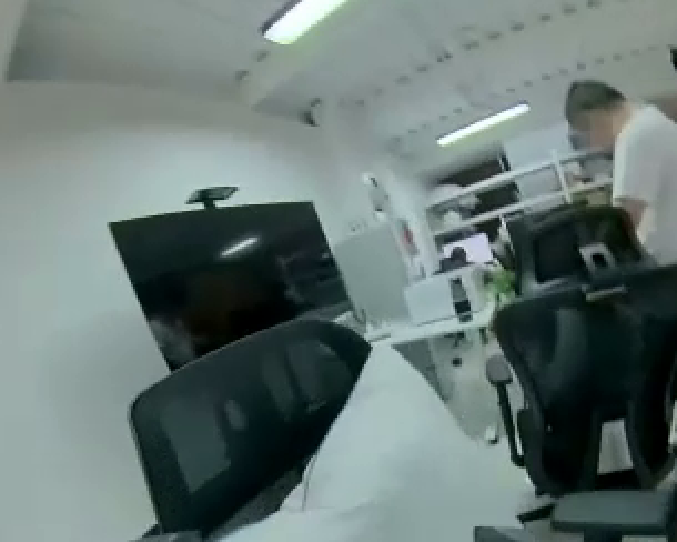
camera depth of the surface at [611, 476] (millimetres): 658
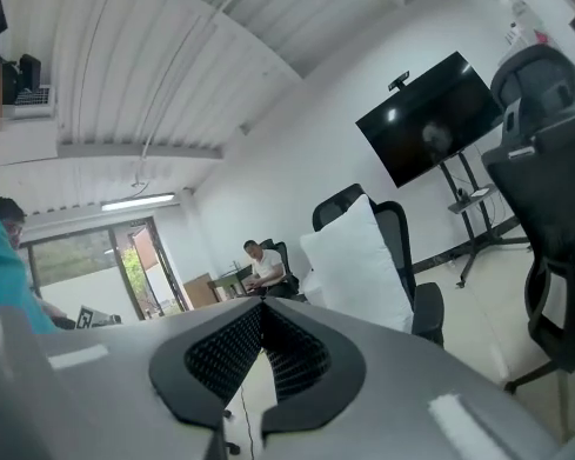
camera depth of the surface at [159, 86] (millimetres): 1171
